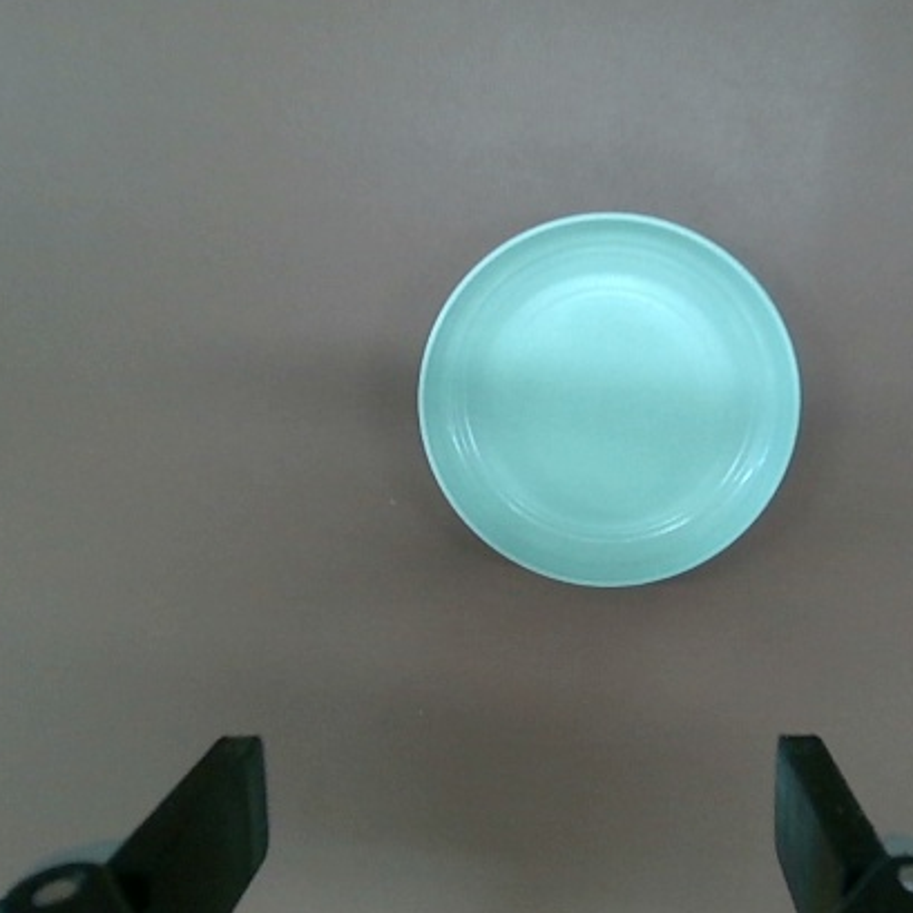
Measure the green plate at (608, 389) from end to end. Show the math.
True size ≈ 19.6 cm
Edge pixels: (420, 399), (798, 399)
Size in the image = 798 - 420 = 378 px
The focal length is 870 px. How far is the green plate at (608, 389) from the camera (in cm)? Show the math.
Depth = focal length × true size / size in the image = 870 × 19.6 / 378 = 45.1 cm
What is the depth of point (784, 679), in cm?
50.8
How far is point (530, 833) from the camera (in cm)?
53.4
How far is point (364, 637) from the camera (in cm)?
50.9
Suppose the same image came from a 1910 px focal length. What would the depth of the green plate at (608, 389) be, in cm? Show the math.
Depth = focal length × true size / size in the image = 1910 × 19.6 / 378 = 99.0 cm
